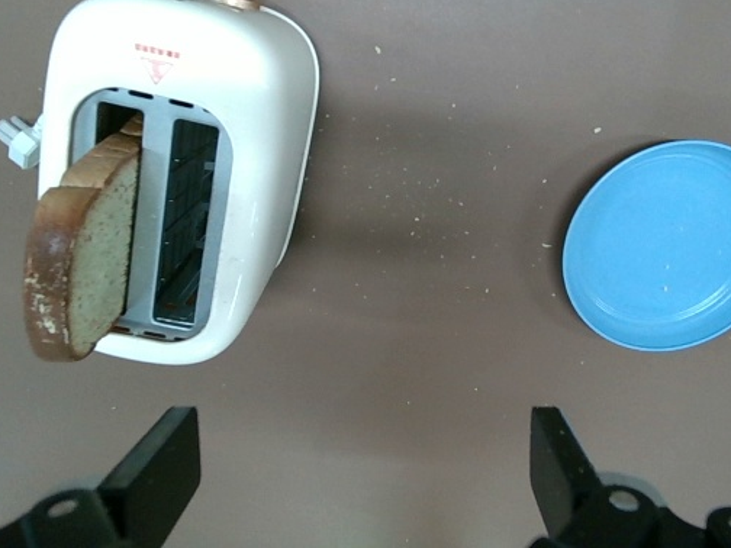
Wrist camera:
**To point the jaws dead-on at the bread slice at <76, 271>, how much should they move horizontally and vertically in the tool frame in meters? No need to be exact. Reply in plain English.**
Go 0.14 metres left and 0.02 metres up.

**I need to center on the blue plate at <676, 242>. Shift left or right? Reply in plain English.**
It's right for the blue plate at <676, 242>.

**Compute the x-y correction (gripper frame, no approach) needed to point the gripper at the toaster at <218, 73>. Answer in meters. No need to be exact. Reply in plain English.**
Move the gripper 0.09 metres left and 0.12 metres up.

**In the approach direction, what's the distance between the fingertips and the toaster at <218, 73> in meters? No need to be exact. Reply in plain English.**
About 0.14 metres, forward only.

